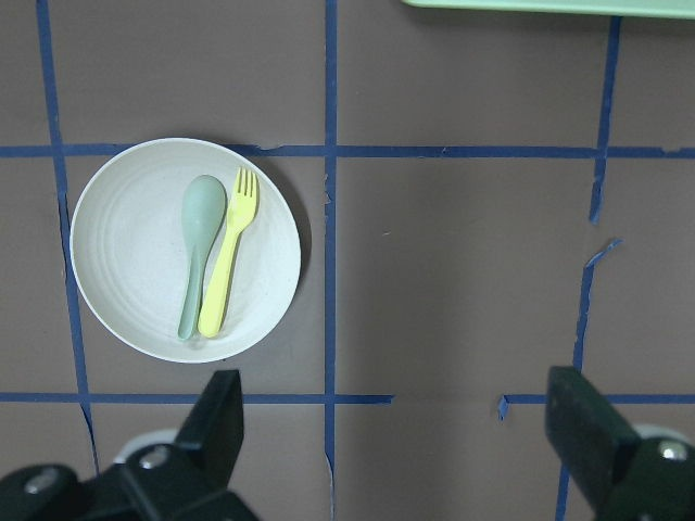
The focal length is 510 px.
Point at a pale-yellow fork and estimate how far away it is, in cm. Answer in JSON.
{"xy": [229, 266], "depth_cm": 45.5}
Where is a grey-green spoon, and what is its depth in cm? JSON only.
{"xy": [197, 245], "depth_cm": 45.0}
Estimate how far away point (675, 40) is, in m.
0.42
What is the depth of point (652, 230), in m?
0.46
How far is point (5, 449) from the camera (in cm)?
50.2
